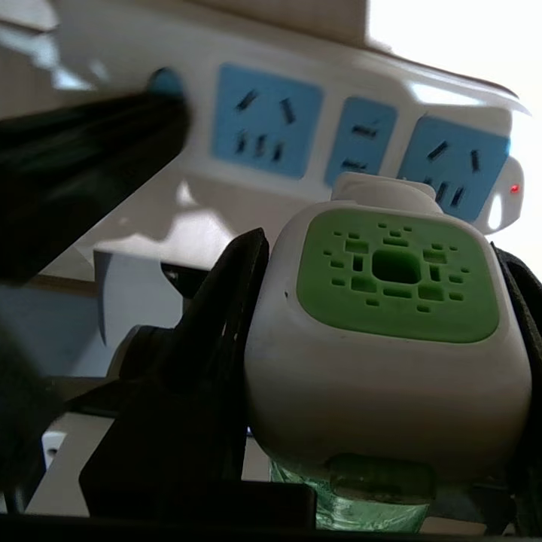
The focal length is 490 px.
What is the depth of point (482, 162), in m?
0.19
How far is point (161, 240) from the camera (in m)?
0.22
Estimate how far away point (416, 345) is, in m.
0.08
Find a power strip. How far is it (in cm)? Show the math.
Location: (312, 108)
Edges: (63, 55), (523, 176)
Apparent size = sqrt((523 - 63)^2 + (176 - 55)^2) = 476 px
Real size ≈ 18.2 cm
Depth = focal length * real size / apparent size = 490 * 18.2 / 476 = 18.7 cm
